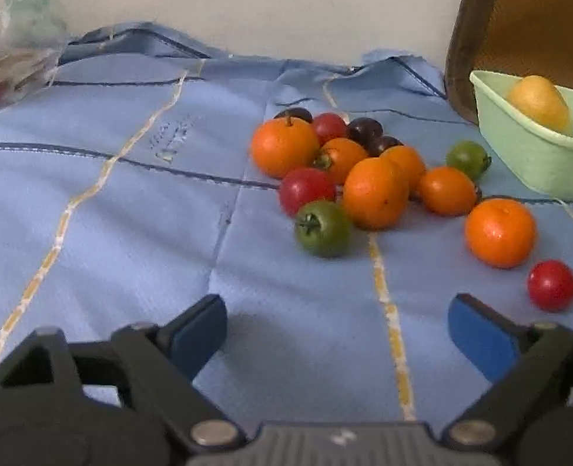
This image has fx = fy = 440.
**Depth ordering question: the red tomato at 552,285 in front of the yellow-orange fruit at 539,100 relative to the camera? Answer in JSON.**
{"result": true}

**Hey, which is nearer the camera, the spot at pixel 462,86 or the light green basket at 567,155? Answer in JSON.**
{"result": "light green basket at 567,155"}

**Guess how far the spot at pixel 118,290 is from the lens. In meters, please. A rough figure will do. Answer in JSON.**
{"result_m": 0.17}

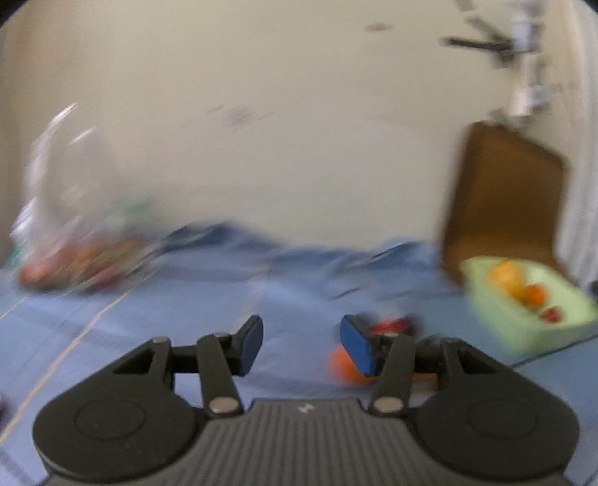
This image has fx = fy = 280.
**Depth ordering question: the brown mat at 504,194 in front of the orange fruit at 342,368 relative to the camera? Answer in JSON.**
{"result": false}

**Hey, which is nearer the camera, the blue cloth at 168,317 or the spot at pixel 390,123? Answer in JSON.**
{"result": "blue cloth at 168,317"}

**Guess how far the spot at pixel 490,328 is from the lens. In meters, please. A rough figure will do. Answer in JSON.**
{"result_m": 0.26}

